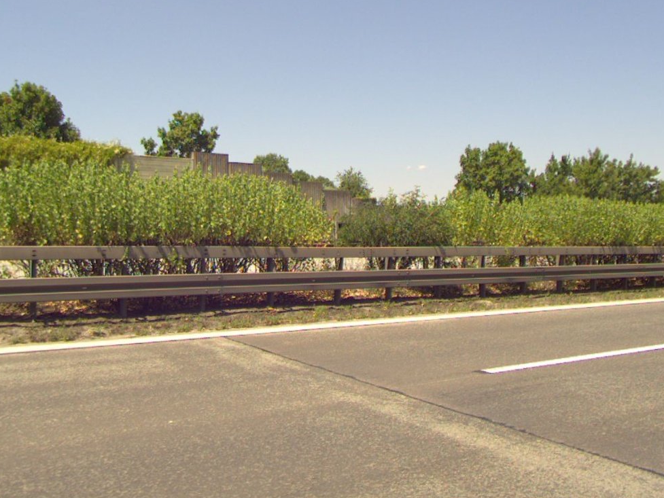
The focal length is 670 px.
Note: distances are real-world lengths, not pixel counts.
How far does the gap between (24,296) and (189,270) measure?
3121 mm

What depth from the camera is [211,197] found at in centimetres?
1045

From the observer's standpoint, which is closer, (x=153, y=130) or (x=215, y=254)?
(x=215, y=254)

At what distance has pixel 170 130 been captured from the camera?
3746 centimetres

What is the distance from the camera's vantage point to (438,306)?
12.9 metres

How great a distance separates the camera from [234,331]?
31.9 feet

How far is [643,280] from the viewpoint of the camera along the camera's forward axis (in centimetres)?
1891

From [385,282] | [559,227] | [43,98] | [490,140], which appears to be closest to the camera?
[385,282]

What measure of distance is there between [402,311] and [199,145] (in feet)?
95.1

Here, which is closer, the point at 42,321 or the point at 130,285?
the point at 42,321

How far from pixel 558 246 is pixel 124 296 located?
418 inches

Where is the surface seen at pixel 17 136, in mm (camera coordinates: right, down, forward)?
(-13603, -4678, 27380)

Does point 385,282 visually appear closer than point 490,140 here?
Yes

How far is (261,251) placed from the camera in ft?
36.3

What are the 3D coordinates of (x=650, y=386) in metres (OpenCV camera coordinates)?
(3.06, 1.28, 6.99)

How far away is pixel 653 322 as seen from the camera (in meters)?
11.9

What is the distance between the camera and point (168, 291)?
32.2ft

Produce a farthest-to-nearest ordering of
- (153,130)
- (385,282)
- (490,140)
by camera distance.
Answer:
1. (490,140)
2. (153,130)
3. (385,282)

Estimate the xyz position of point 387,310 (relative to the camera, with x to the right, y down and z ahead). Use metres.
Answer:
(0.95, 1.04, 12.12)

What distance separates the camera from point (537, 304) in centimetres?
1420

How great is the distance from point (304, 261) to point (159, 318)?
3.78 metres

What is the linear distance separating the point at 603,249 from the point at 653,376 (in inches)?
407

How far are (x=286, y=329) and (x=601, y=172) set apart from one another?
53.4m
